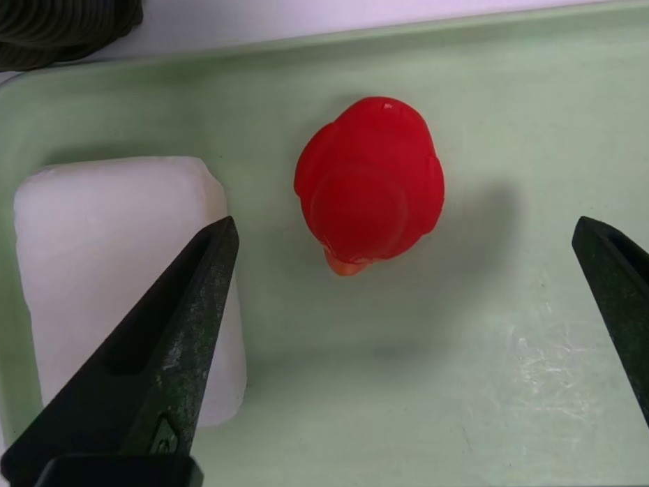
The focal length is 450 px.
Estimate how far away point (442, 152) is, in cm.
15.6
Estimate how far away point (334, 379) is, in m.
0.164
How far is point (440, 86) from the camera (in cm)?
15.5
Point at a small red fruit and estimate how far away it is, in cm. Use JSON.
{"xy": [369, 181], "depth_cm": 12.1}
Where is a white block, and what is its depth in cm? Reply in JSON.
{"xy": [107, 261], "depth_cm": 13.3}
